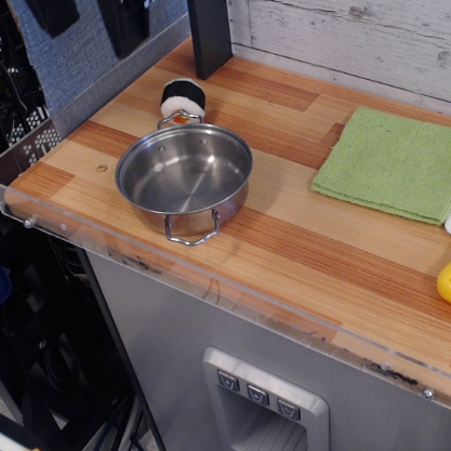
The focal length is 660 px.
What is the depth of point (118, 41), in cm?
38.1
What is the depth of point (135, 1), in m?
0.362
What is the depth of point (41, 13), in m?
0.398
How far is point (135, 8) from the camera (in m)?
0.372
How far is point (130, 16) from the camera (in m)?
0.384
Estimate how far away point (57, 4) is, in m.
0.406
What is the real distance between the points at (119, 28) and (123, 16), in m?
0.008
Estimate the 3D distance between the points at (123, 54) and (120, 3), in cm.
3.6
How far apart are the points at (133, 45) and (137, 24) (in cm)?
1.3
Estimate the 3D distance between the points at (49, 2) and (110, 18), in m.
0.060
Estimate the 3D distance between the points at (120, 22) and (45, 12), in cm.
6.6
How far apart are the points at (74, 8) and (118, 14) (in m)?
0.074
